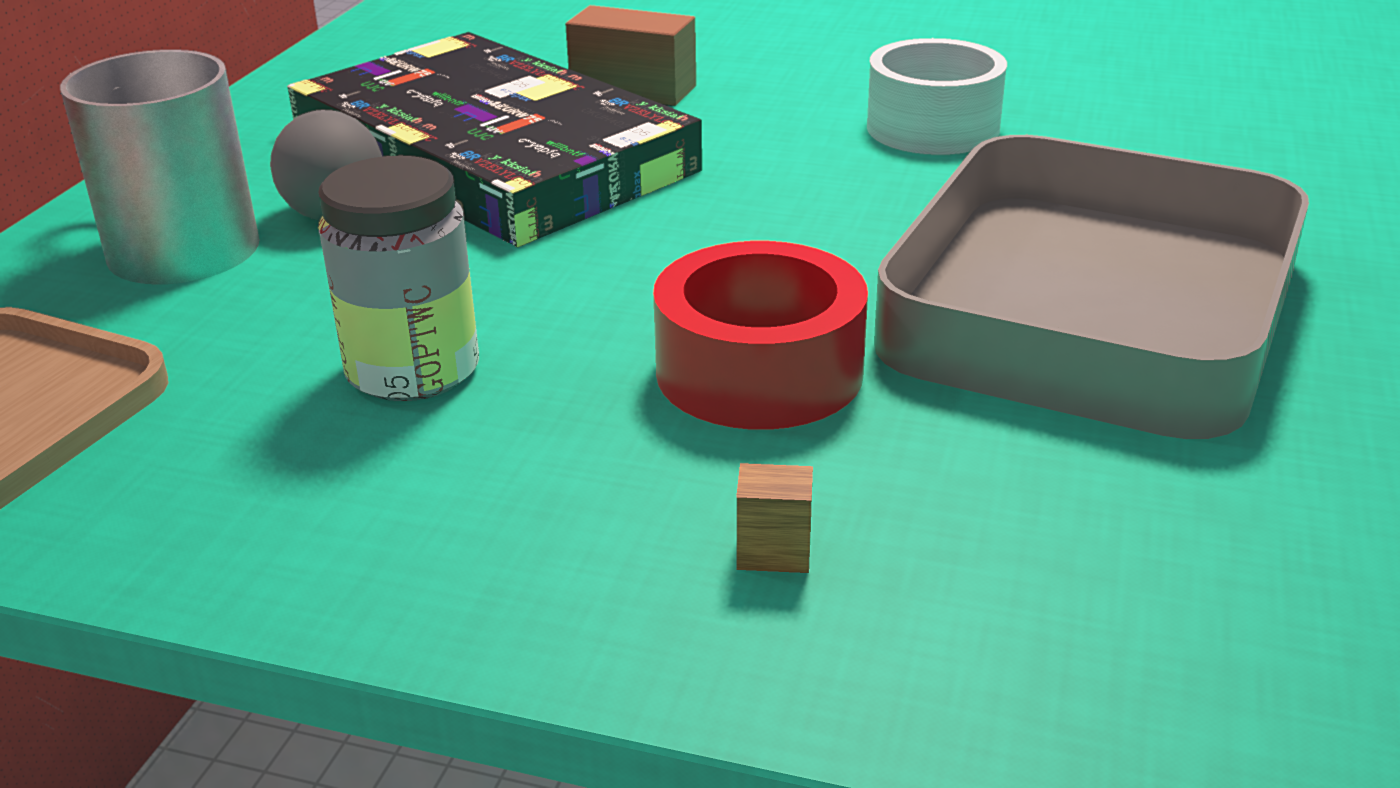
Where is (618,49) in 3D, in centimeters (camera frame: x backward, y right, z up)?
(-103.7, -5.8, 24.7)

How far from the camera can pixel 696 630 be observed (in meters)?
0.576

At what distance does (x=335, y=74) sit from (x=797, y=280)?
0.432m

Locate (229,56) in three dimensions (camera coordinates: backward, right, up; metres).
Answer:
(-1.462, -0.475, 0.341)

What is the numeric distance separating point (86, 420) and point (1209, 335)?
22.17 inches

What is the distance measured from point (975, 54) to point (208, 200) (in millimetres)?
518

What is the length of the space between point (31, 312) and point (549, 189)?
0.292 metres

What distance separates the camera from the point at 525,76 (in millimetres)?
998

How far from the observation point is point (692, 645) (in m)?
0.569

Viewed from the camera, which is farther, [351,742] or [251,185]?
[351,742]

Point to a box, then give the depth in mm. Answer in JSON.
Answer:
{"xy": [512, 131], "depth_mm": 916}

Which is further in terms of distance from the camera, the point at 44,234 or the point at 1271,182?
the point at 44,234

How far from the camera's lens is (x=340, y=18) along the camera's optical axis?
1.225 meters

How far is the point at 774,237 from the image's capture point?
2.844 feet

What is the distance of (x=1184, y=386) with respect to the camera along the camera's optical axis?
0.668m

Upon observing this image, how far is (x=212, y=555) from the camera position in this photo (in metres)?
0.620

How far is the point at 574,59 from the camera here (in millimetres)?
1054

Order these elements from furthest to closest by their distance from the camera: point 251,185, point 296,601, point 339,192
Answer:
point 251,185, point 339,192, point 296,601
